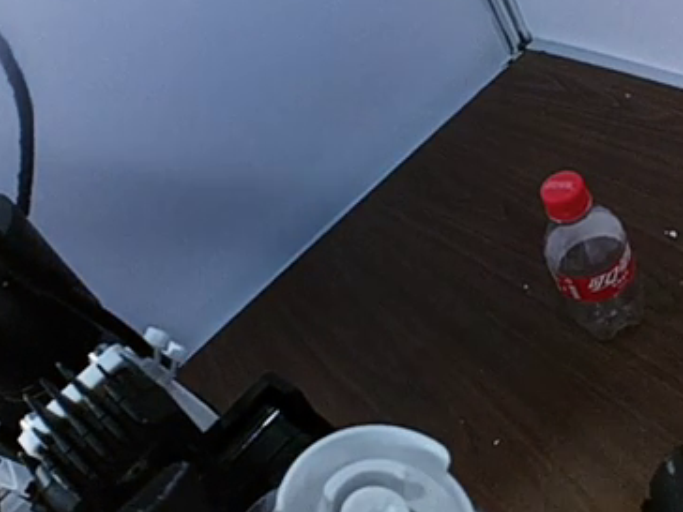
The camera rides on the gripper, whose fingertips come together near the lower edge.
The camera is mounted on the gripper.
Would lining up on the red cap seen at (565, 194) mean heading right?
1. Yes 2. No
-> 1. Yes
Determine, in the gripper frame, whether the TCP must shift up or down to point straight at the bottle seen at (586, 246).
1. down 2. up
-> 1. down
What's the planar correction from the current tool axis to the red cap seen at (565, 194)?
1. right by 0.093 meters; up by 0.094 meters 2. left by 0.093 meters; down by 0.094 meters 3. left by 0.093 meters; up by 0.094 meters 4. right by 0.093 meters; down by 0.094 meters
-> 4. right by 0.093 meters; down by 0.094 meters
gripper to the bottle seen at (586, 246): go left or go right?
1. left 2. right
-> 2. right
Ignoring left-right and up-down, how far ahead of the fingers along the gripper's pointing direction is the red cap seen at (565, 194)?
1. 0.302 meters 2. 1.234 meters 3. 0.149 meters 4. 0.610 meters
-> 1. 0.302 meters
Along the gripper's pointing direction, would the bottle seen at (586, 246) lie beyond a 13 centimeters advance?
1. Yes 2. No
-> 1. Yes
